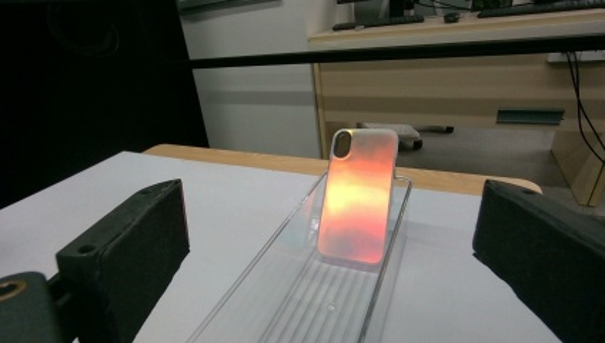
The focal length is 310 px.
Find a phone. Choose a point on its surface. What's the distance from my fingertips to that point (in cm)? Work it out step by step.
Where the fingertips would meet: pixel (326, 188), depth ≈ 11.2 cm
Phone: pixel (354, 219), depth ≈ 32.6 cm
Forward = object depth - fingertip depth = 32.6 - 11.2 = 21.4 cm
Right of the fingertips ≈ 4.7 cm
Down from the fingertips ≈ 4.5 cm
Distance = √(forward² + right² + down²) = √(21.4² + 4.7² + 4.5²) = 22.4 cm
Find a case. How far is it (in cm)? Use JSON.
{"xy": [301, 297], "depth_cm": 29.3}
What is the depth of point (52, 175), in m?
1.217
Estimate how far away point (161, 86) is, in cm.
153.4
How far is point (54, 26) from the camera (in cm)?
119.6
